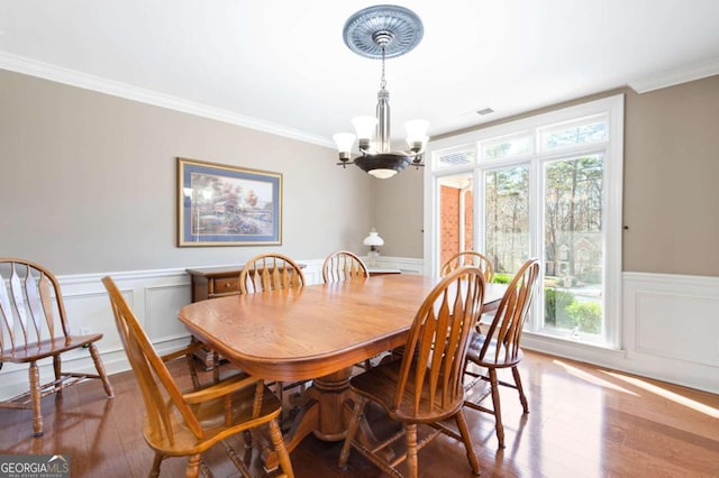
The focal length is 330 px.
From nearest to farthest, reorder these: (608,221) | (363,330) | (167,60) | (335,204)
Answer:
1. (363,330)
2. (167,60)
3. (608,221)
4. (335,204)

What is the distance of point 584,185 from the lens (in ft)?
10.2

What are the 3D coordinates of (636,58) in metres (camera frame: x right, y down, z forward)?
(2.01, -1.31, 2.38)

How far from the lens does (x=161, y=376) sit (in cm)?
99

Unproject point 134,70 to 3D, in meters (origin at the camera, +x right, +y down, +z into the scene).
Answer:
(-1.74, -1.30, 2.53)

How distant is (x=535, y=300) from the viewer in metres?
3.37

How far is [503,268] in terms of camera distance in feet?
12.0

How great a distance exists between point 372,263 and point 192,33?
3336 mm

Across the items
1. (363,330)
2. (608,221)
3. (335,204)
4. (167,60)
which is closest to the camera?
(363,330)

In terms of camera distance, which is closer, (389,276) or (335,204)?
(389,276)

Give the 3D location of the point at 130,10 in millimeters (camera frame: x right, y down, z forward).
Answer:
(-1302, -1302, 1869)

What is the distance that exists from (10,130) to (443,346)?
3.28 meters

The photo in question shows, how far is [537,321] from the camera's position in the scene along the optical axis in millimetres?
3365

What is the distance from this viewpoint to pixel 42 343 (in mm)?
2182

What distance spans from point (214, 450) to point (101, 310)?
1.78 metres

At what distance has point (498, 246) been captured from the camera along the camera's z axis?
12.1ft

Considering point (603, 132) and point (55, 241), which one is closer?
point (55, 241)

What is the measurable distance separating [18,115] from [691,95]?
5094 millimetres

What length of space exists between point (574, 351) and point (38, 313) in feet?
14.3

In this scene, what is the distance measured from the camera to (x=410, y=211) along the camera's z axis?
445 centimetres

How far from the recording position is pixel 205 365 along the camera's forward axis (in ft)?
9.33

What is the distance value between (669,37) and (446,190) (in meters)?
2.36
